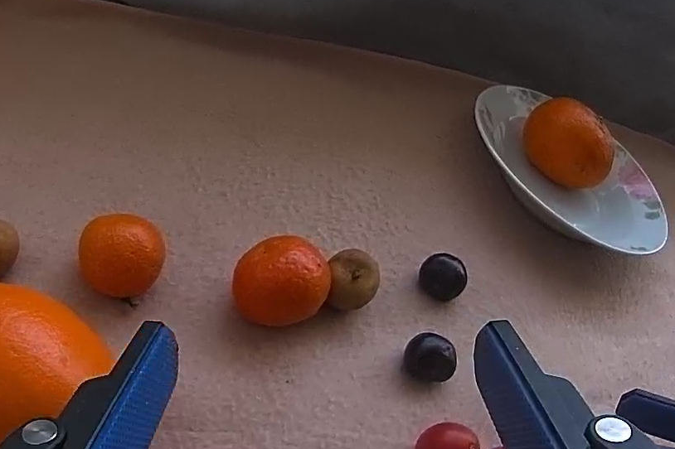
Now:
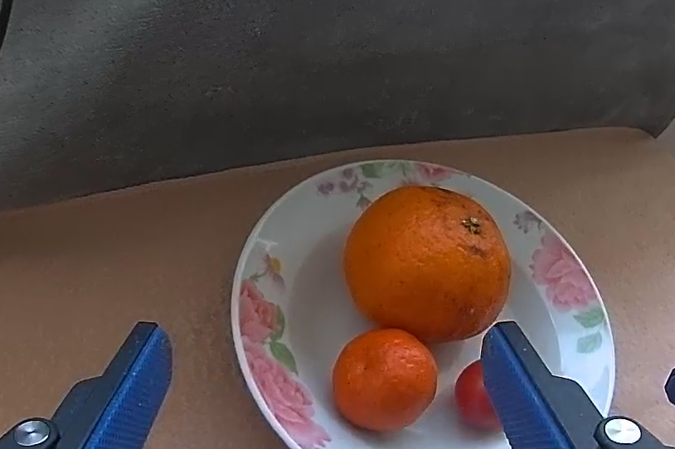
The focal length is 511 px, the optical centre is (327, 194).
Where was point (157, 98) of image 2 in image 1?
[453, 4]
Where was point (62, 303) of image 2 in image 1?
[358, 98]
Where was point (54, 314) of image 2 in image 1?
[352, 102]
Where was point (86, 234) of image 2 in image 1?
[371, 73]
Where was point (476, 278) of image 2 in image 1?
[598, 140]
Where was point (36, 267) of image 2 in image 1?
[339, 77]
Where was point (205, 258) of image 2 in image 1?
[441, 108]
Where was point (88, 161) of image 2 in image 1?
[398, 26]
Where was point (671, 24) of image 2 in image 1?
out of view
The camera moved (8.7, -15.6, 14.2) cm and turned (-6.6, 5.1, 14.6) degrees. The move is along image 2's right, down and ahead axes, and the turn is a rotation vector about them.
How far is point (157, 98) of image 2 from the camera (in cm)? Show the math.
In image 1: (453, 4)
Lens distortion: too large to triangulate
Depth ≈ 19.3 cm
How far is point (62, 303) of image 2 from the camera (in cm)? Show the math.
In image 1: (358, 98)
Lens distortion: too large to triangulate
Depth ≈ 20.4 cm
